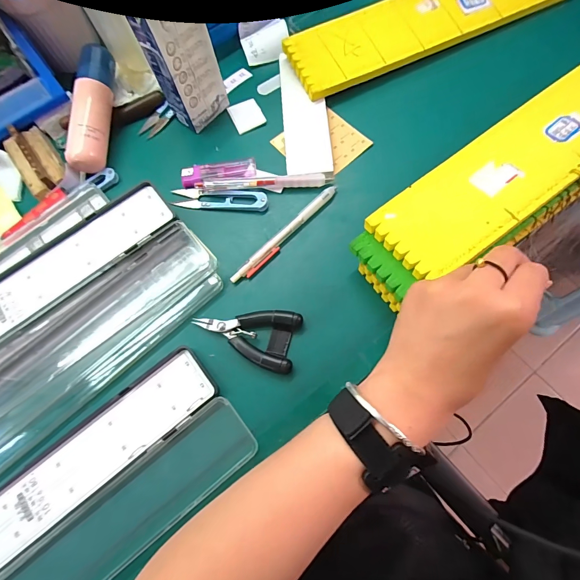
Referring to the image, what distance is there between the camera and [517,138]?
30.2 centimetres

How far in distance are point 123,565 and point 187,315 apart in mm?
196

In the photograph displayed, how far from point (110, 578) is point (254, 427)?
5.86 inches

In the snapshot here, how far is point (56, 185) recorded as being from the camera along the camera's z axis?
1.191 ft

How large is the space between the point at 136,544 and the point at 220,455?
87 mm

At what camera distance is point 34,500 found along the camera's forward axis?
277mm

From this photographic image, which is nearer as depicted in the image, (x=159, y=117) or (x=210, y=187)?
(x=210, y=187)

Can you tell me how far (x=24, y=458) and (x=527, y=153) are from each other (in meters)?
0.501

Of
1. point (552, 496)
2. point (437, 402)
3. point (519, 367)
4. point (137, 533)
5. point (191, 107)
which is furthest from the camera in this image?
point (519, 367)

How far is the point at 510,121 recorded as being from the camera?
310mm

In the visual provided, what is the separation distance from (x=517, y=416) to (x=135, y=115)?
119.9 cm

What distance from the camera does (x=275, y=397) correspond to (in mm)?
292

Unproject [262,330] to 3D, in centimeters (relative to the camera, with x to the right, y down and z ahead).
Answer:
(-2.6, 3.7, 31.4)

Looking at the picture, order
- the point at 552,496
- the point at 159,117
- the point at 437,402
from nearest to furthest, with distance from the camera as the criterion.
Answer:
the point at 437,402 < the point at 159,117 < the point at 552,496

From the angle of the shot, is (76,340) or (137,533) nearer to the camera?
(137,533)

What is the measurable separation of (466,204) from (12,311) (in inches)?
16.09

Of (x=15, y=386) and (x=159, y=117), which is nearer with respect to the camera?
(x=15, y=386)

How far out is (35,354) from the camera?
31.1 centimetres

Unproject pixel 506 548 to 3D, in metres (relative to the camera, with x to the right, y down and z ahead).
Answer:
(0.231, 0.276, 0.367)

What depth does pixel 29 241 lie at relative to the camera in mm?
353

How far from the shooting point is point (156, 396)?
297mm

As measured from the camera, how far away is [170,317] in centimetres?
31.7

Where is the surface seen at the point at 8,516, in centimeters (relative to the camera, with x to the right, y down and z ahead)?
(-22.4, 18.1, 27.4)
